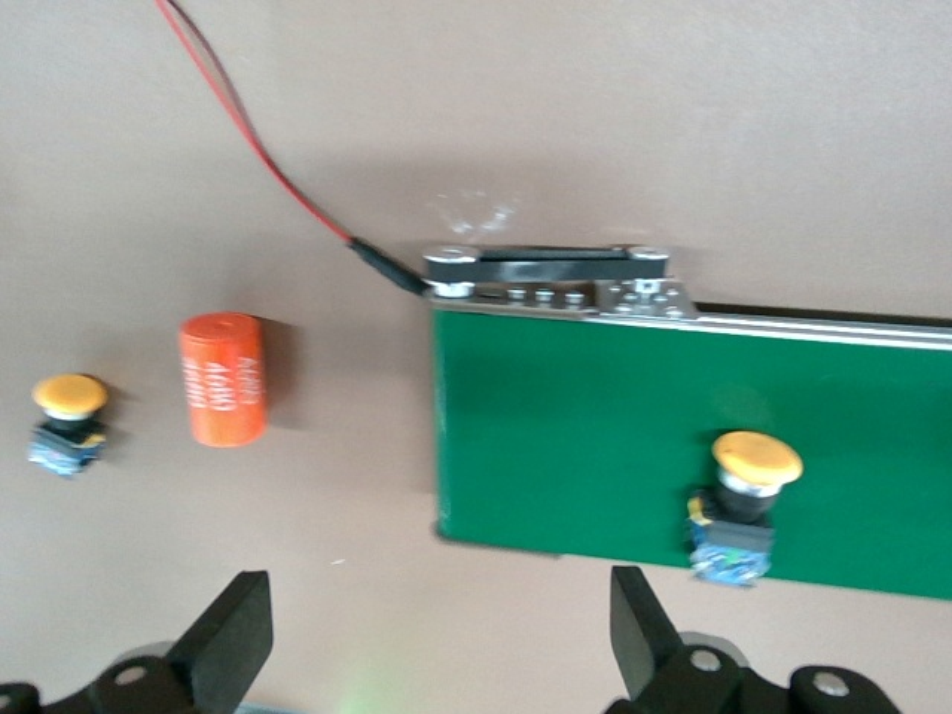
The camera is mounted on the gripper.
Prompt: Compute the distance along the gripper's forward axis from the finger tips to the orange cylinder. Report lengths in cm.
Response: 20.1

Prompt: Compute the distance along the gripper's forward axis from the finger tips to the yellow-capped button near 754,457. Report lengths in cm.
Response: 11.9

Prompt: Aligning with the yellow-capped button near 754,457. Lateral correction? Vertical correction? Report lengths in cm.
Response: 14.5 to the right, 0.6 up

Prompt: how to center the jaws on the orange cylinder? left or right, up or down, how much
Report lengths in cm.
Response: 15.1 to the left, 4.2 up

